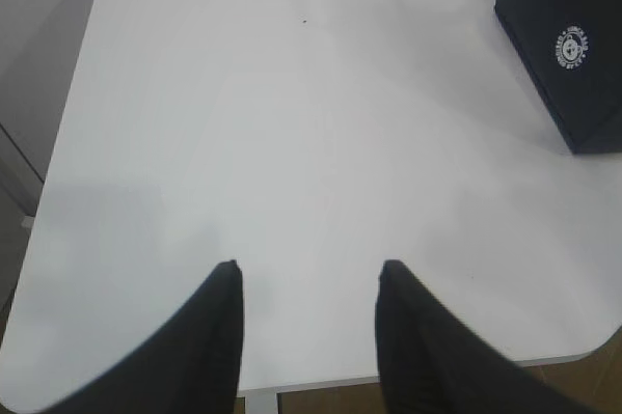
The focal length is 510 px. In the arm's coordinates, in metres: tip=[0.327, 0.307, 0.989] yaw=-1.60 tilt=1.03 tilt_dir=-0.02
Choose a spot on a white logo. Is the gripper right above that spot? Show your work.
White logo: at (572, 42)
Spot straight below the gripper: below the image
Offset right in the image ≈ 0.217 m
Offset up in the image ≈ 0.296 m
Image right, in the arm's axes = (cos(yaw), sin(yaw)) = (cos(-1.60), sin(-1.60)) = (-0.029, -1.000)
Image up, in the arm's axes = (-sin(yaw), cos(yaw)) = (1.000, -0.029)
Move = offset right · image right + offset up · image up = 0.217 · (-0.029, -1.000) + 0.296 · (1.000, -0.029) = (0.290, -0.226) m
New position = tip + move = (0.327, 0.307) + (0.290, -0.226) = (0.617, 0.081) m
Length of the move = √(0.290² + (-0.226)²) = 0.368 m
Lined up (within 0.02 m)? 0.368 ≥ 0.02, so no
